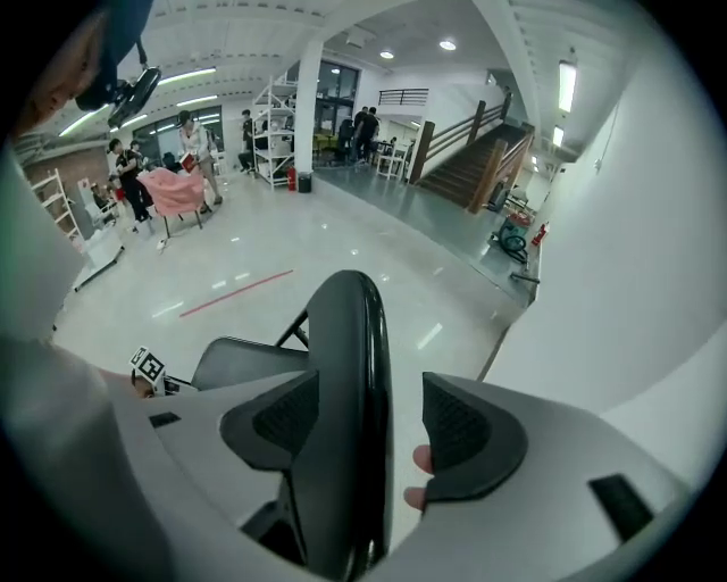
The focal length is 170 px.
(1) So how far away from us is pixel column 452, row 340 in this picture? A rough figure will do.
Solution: About 108 cm.
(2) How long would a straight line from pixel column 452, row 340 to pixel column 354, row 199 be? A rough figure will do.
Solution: About 189 cm.
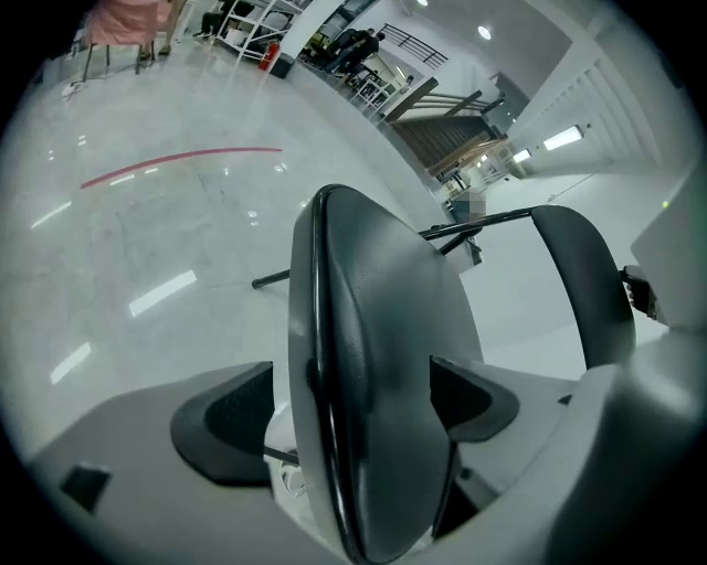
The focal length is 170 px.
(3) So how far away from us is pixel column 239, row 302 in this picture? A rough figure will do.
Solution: About 40 cm.
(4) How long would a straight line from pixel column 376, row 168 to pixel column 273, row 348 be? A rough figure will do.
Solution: About 175 cm.
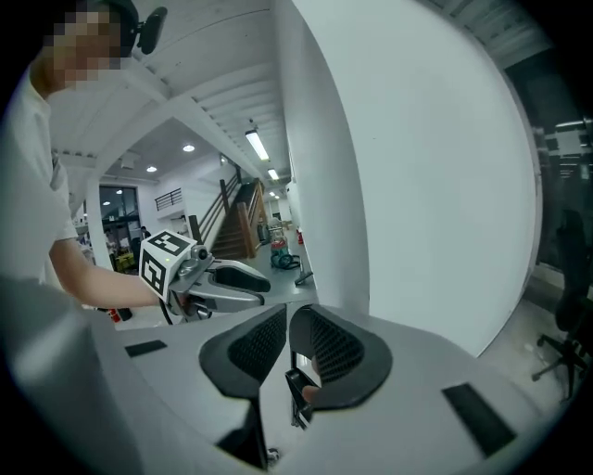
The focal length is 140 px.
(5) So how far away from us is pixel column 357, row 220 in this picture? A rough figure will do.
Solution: About 21 cm.
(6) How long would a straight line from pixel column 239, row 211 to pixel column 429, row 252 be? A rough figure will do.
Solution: About 322 cm.
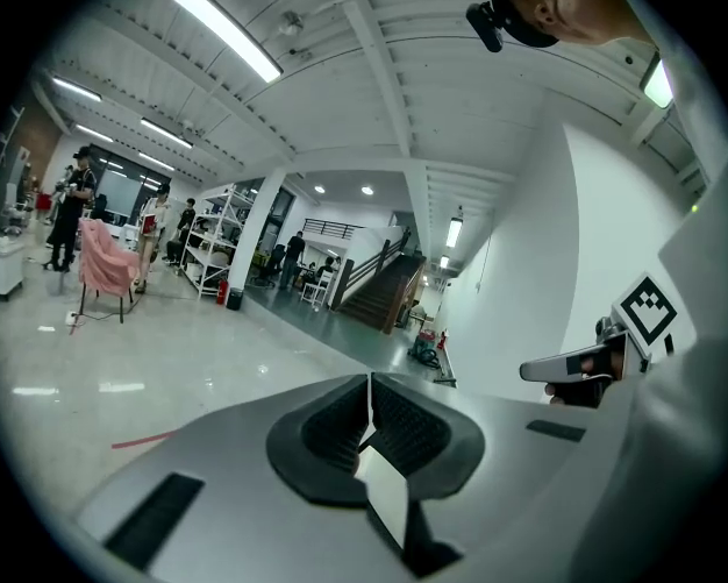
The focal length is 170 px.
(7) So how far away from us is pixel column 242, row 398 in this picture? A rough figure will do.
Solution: About 107 cm.
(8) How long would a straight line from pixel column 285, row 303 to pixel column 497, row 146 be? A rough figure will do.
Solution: About 392 cm.
